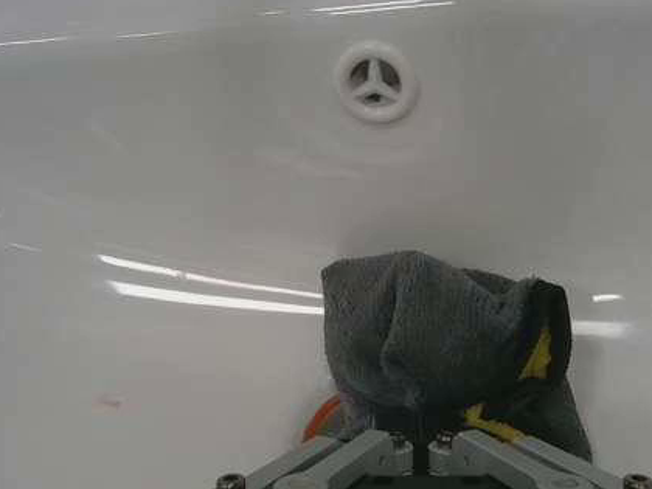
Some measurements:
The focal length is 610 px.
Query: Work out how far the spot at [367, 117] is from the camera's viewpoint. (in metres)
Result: 0.224 metres.
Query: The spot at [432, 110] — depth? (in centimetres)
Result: Around 21.6 centimetres.
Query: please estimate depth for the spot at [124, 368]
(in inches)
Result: It's roughly 11.5 inches from the lens.
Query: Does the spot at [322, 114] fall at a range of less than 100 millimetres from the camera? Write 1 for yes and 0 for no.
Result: 0
